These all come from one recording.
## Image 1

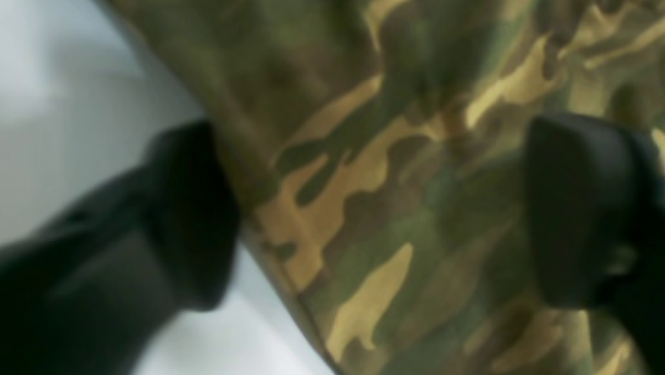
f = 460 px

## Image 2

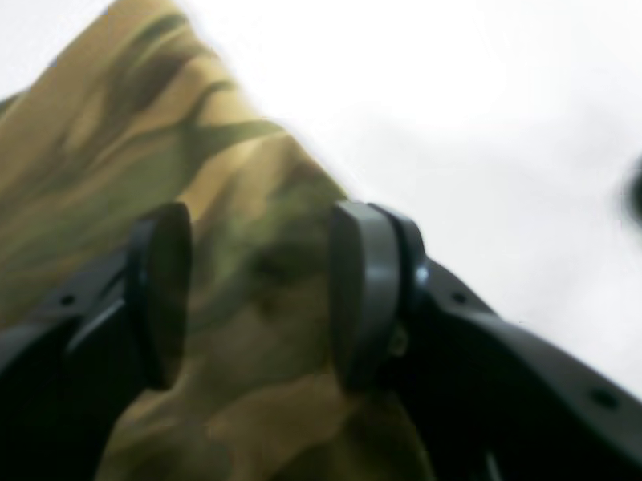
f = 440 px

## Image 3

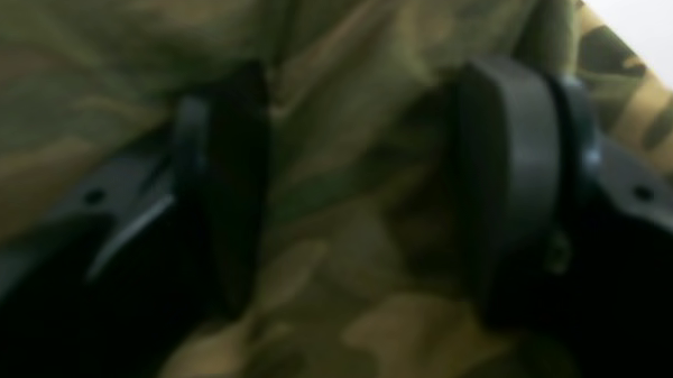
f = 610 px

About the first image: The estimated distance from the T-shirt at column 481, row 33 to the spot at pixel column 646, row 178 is 8cm.
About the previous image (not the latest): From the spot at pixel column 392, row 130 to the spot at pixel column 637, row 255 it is 10cm.
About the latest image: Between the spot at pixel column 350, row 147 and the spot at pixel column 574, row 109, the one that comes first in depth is the spot at pixel column 574, row 109.
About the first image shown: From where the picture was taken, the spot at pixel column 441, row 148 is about 13cm away.
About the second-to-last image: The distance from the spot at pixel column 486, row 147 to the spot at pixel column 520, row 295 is 6cm.
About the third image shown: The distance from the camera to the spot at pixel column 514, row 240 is 8cm.
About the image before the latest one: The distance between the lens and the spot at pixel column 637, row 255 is 16cm.
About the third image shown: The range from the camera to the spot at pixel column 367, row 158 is 11cm.
